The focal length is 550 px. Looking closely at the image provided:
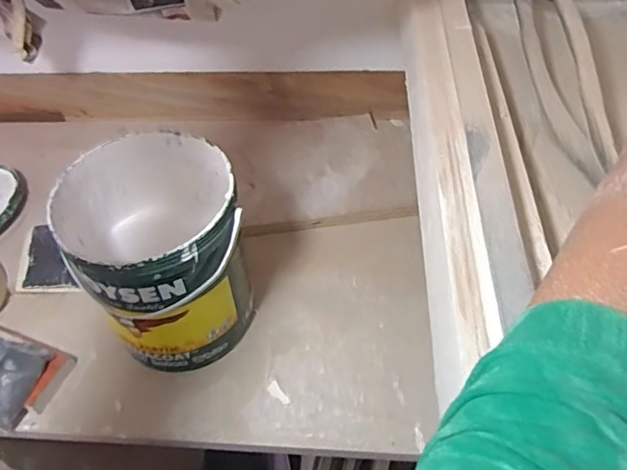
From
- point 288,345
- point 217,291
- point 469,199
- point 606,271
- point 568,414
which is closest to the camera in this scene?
point 568,414

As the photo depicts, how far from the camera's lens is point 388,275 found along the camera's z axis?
2.155 feet

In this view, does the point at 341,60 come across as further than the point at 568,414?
Yes

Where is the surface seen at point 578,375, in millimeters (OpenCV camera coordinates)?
(89, 47, 191)

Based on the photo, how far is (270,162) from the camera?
76.8 centimetres

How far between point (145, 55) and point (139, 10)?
0.20 meters

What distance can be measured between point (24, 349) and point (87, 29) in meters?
0.43

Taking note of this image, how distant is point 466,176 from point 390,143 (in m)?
0.36

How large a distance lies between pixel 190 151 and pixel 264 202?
0.17m

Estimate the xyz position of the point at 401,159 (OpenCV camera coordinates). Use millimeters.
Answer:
(120, -102, 760)

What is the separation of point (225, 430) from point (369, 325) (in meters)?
0.19

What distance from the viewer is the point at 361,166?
0.76 m

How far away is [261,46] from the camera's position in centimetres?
76.2

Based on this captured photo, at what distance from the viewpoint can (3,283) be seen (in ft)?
2.05

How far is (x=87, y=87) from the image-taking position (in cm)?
80.5

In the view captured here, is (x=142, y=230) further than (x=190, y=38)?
No

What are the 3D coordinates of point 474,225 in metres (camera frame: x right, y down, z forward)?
(0.113, -0.007, 0.395)

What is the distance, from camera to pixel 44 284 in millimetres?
629

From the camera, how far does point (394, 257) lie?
67.0 cm

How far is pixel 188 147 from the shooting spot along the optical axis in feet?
1.81

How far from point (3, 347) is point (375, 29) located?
1.955ft

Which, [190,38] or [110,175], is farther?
[190,38]

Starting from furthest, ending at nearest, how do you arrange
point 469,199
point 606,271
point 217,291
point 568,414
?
point 217,291 > point 469,199 > point 606,271 > point 568,414
